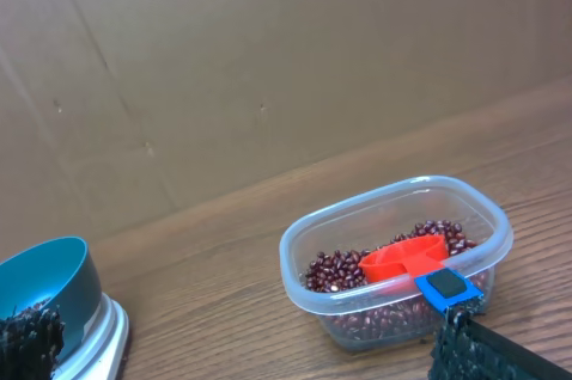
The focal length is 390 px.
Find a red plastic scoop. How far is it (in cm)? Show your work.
Position in the image: (412, 257)
Edge pixels: (363, 272), (446, 248)
Apparent span = sqrt((446 - 363)^2 + (272 - 248)^2) = 86 px
Physical span: about 6.2 cm
Depth = focal length * physical span / apparent span = 390 * 6.2 / 86 = 28.1 cm
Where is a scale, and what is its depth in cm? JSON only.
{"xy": [84, 377], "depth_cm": 34.0}
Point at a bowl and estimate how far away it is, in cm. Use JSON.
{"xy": [50, 273], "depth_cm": 44.1}
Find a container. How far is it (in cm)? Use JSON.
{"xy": [375, 316], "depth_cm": 25.7}
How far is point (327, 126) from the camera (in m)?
0.596
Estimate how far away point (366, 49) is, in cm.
55.1
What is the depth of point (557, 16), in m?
0.535
